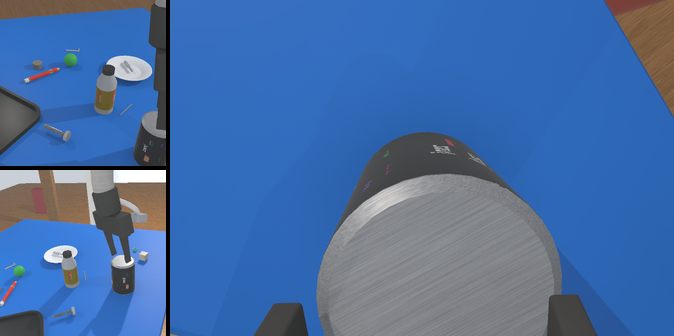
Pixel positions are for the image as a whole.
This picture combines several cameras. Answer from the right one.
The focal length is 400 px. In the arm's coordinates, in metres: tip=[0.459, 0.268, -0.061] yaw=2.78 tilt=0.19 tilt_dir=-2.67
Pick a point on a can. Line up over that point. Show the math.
Can: pixel (436, 249)
Spot straight below the gripper: (425, 309)
Offset right in the picture ≈ 0.004 m
Offset up in the picture ≈ 0.019 m
Picture right, in the arm's axes = (cos(yaw), sin(yaw)) = (cos(2.78), sin(2.78)) = (-0.935, 0.354)
Picture up, in the arm's axes = (-sin(yaw), cos(yaw)) = (-0.354, -0.935)
Move = offset right × picture right + offset up × picture up = 0.004 × (-0.935, 0.354) + 0.019 × (-0.354, -0.935) = (-0.010, -0.016) m
New position = tip + move = (0.459, 0.268) + (-0.010, -0.016) = (0.449, 0.252) m
Length of the move = √((-0.010)² + (-0.016)²) = 0.019 m
Lined up before the move (within 0.02 m)? 0.019 < 0.02, so yes
